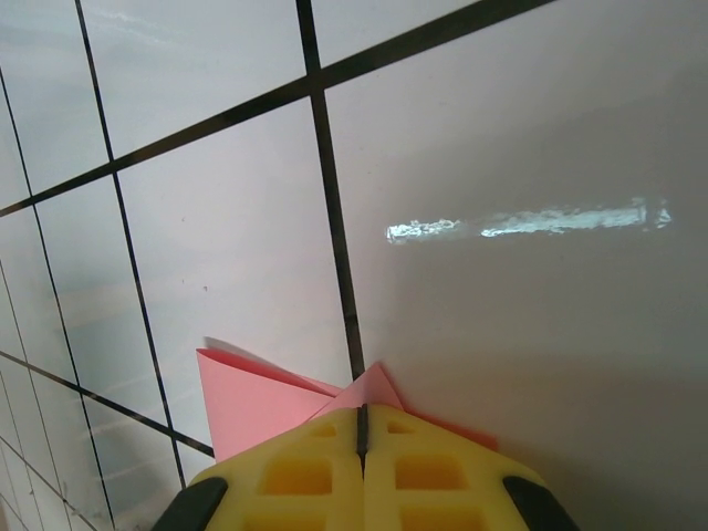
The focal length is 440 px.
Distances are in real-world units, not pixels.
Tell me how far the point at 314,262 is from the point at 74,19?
0.128m

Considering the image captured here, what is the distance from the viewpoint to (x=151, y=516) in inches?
7.87

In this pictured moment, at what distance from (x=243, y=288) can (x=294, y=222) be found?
0.028 m

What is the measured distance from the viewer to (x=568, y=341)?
6.5cm

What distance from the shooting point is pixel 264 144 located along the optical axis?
0.099 m

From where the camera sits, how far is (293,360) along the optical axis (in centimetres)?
10.8

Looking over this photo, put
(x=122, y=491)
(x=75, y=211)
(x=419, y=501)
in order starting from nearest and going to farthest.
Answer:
(x=419, y=501) → (x=75, y=211) → (x=122, y=491)

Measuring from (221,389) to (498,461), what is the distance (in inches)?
3.56

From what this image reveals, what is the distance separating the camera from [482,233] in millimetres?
70

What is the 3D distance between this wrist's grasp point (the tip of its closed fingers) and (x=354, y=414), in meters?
0.010

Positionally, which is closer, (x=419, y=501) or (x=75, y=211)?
(x=419, y=501)

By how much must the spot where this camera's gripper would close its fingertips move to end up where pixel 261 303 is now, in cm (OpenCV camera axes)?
(-2.6, -2.6, 1.9)

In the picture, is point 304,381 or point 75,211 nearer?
point 304,381

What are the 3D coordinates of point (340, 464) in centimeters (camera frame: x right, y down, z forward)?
(-0.2, 3.0, 6.8)

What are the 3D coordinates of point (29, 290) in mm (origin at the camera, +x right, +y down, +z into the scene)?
(-190, 12, 253)

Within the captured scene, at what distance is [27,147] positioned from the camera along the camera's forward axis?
20.4cm

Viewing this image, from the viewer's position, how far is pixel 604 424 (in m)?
0.065

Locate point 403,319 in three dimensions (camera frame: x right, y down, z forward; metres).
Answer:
(0.010, 0.009, 0.084)

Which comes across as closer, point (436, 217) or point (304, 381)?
point (436, 217)

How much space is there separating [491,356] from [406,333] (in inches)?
0.67

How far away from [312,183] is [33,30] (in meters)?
0.158

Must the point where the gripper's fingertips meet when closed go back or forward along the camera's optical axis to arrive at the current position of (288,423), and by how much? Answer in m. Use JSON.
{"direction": "forward", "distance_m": 0.022}

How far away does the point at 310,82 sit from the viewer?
0.285 ft

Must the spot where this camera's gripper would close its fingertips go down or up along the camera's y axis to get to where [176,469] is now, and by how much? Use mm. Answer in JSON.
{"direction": "down", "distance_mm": 44}

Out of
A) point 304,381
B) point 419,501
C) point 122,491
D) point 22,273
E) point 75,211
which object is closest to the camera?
point 419,501

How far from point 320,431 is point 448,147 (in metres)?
0.054

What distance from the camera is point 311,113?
3.47 inches
